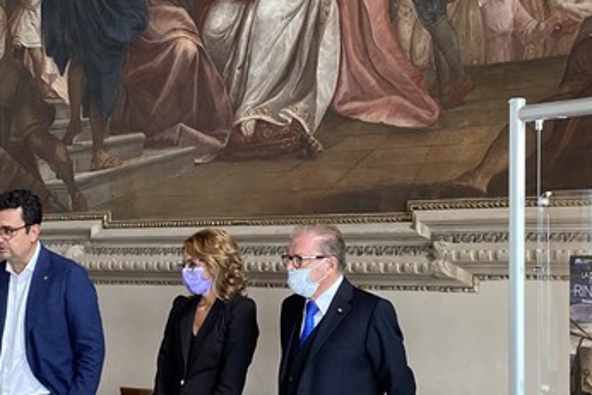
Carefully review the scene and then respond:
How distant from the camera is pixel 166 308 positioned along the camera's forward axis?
7.48m

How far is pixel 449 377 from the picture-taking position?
627cm

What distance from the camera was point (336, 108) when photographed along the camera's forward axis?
671 cm

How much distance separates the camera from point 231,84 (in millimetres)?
7113

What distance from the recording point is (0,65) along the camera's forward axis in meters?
8.40

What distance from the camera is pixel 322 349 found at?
5.18 meters

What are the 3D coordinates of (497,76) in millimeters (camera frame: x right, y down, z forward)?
(929, -563, 6158)

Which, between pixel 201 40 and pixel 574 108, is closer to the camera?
pixel 574 108

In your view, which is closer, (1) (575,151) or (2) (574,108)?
(2) (574,108)

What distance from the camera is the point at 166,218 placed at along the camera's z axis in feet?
24.3

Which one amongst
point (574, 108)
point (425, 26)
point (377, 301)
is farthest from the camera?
point (425, 26)

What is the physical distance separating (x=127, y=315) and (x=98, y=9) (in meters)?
1.88

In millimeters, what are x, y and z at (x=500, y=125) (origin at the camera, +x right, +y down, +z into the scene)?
(942, -331, 6134)

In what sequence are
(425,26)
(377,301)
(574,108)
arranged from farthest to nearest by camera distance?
(425,26) > (377,301) > (574,108)

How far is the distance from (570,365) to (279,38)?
10.8ft

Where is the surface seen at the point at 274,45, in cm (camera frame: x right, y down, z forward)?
(-12, -82, 695)

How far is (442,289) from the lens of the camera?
6308mm

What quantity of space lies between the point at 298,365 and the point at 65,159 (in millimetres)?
3193

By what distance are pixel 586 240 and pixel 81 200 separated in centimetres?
441

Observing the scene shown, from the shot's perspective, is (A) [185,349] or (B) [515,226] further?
(A) [185,349]

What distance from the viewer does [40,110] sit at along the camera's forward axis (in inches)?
320

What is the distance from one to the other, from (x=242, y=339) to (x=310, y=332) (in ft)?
1.77

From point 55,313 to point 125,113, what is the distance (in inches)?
95.5
